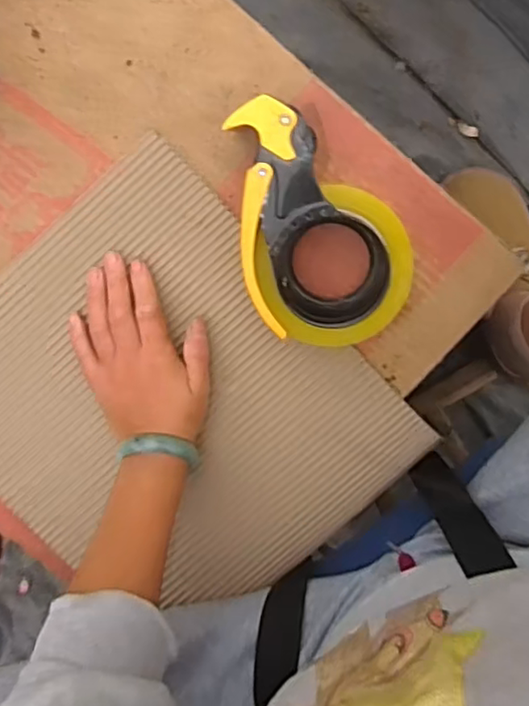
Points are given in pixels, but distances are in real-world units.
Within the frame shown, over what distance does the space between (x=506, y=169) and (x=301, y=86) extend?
12.82 inches

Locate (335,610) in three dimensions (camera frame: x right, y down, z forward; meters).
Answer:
(0.054, 0.178, 0.488)

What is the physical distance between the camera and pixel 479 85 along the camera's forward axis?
2.012 ft

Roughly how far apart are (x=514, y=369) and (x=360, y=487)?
219 millimetres

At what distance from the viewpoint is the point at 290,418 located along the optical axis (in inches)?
19.73

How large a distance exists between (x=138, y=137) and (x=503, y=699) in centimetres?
38.6

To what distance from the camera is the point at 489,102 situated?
0.617m

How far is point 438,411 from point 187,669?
1.218 ft

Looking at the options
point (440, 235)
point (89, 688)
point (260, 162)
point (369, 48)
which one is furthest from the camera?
point (369, 48)

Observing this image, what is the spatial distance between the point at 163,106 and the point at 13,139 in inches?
4.67

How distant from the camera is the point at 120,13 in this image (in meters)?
0.409

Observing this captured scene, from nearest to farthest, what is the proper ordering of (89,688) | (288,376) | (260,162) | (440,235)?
(89,688), (260,162), (440,235), (288,376)

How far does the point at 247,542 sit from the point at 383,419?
0.154m

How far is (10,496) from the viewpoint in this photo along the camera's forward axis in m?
0.537

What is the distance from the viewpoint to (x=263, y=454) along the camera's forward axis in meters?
0.512

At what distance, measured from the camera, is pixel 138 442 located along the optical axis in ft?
1.546

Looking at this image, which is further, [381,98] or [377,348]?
[381,98]

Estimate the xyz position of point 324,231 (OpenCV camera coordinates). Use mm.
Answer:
(46, -93, 450)

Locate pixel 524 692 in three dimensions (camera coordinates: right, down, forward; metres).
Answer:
(0.083, 0.103, 0.214)

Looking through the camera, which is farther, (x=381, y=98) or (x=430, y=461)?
(x=381, y=98)

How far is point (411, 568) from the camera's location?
0.428m

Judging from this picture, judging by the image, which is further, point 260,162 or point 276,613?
point 276,613

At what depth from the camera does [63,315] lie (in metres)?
0.485
